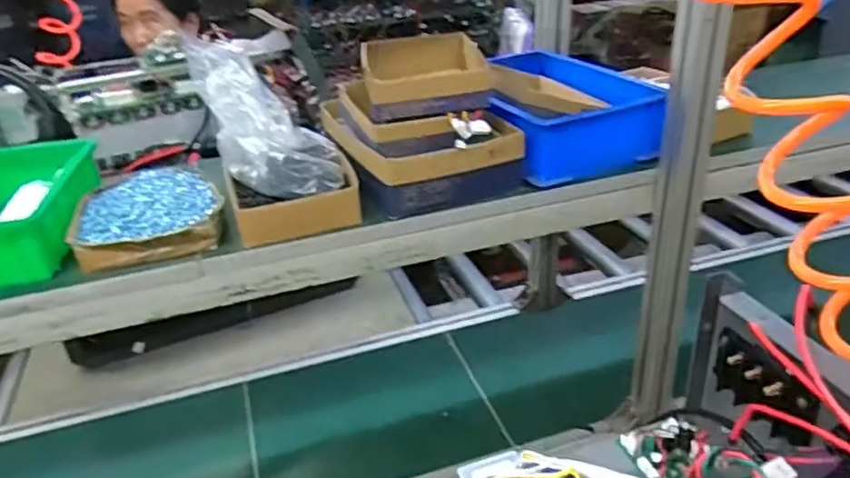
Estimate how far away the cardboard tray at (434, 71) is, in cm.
78.9
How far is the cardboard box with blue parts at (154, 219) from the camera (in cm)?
75.5
